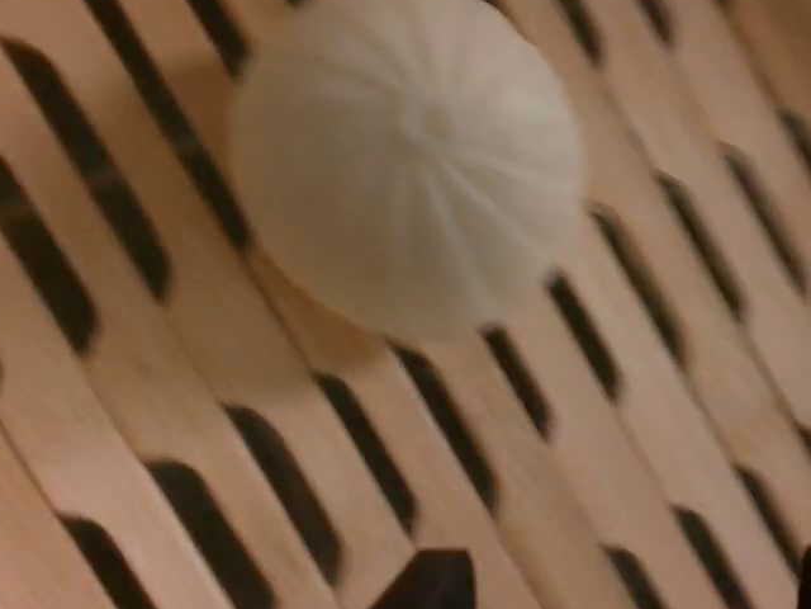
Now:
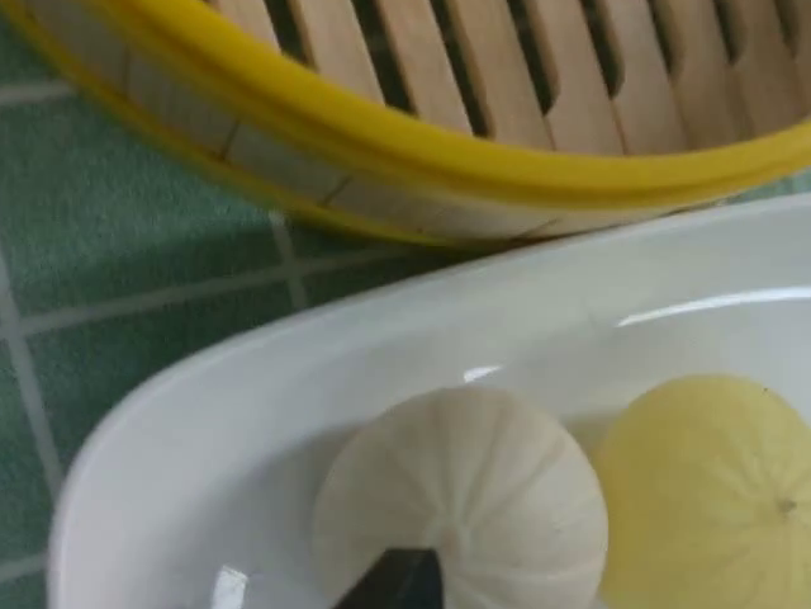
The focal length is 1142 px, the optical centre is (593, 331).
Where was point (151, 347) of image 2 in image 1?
out of view
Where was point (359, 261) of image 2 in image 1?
out of view
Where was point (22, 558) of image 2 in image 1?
out of view
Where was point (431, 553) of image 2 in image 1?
on the gripper
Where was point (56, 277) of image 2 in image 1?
out of view
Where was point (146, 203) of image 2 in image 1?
out of view
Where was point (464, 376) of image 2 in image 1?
out of view
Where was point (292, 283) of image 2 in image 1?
out of view
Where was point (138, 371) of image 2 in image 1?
out of view
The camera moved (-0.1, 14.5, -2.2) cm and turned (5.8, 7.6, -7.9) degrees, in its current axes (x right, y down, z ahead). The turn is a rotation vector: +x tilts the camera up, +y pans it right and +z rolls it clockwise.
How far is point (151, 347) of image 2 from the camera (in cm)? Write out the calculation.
In image 1: out of view, so can't triangulate
Estimated depth ≈ 20.9 cm
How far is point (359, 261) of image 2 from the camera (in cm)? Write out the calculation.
In image 1: out of view, so can't triangulate
Estimated depth ≈ 22.4 cm
